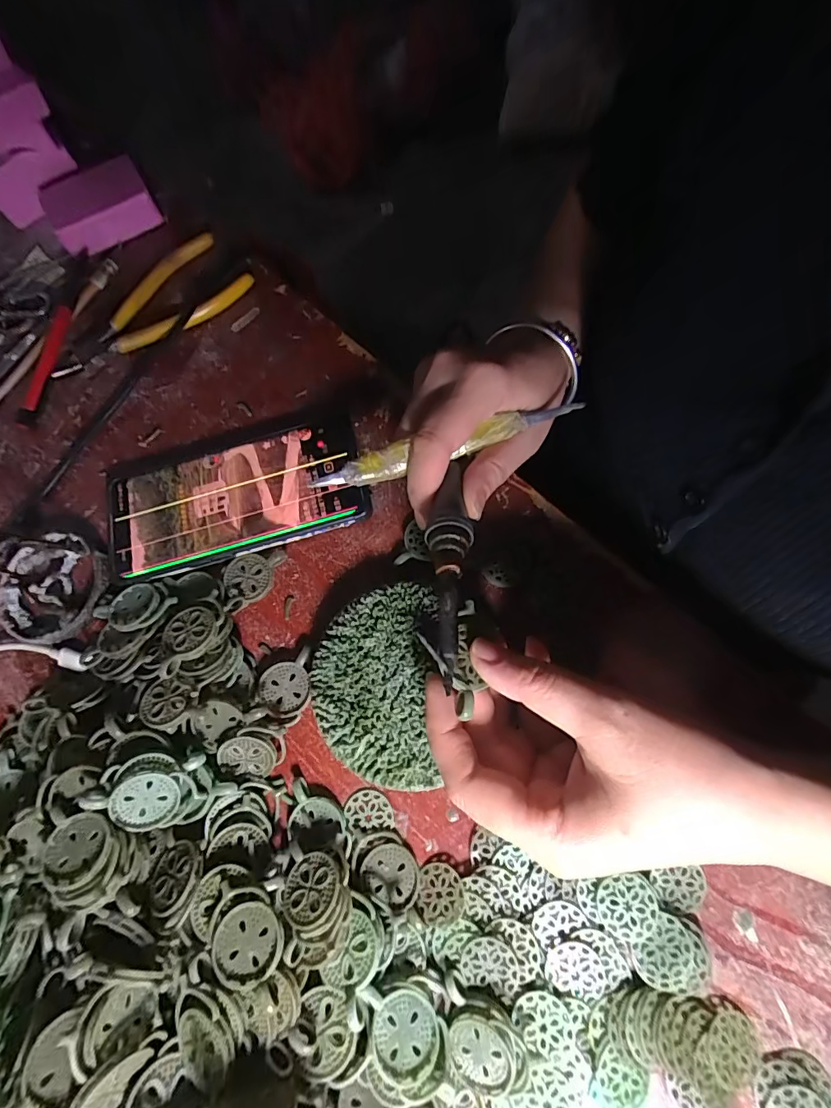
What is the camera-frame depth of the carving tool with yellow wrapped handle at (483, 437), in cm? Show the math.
Edges: (314, 486), (574, 402)
True span parallel to the image plane ≈ 14.5 cm
Span in pixels = sqrt((574 - 314)^2 + (486 - 402)^2) = 273 px
Focal length ≈ 480 px
Depth = focal length * true span / span in pixels = 480 * 14.5 / 273 = 25.5 cm
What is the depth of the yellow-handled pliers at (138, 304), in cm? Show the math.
Edges: (52, 372), (214, 247)
True span parallel to the image plane ≈ 15.0 cm
Span in pixels = sqrt((214 - 52)^2 + (372 - 247)^2) = 205 px
Depth = focal length * true span / span in pixels = 480 * 15.0 / 205 = 35.1 cm
